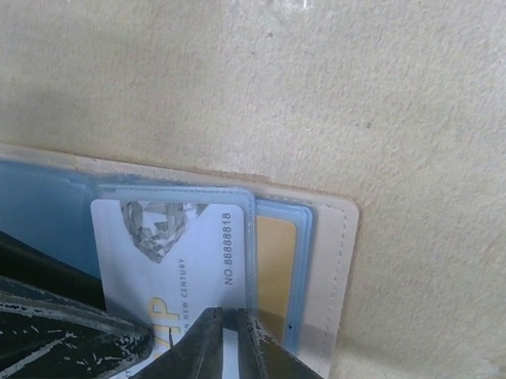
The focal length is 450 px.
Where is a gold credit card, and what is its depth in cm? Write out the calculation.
Position in the image: (276, 230)
Edges: (258, 279), (291, 279)
Size in pixels = 291 − 258 = 33 px
Real size ≈ 1.1 cm
Depth = focal length × real size / size in pixels = 450 × 1.1 / 33 = 15.0 cm
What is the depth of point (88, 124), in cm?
15.8
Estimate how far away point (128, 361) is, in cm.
15.7
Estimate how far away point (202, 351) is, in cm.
10.1
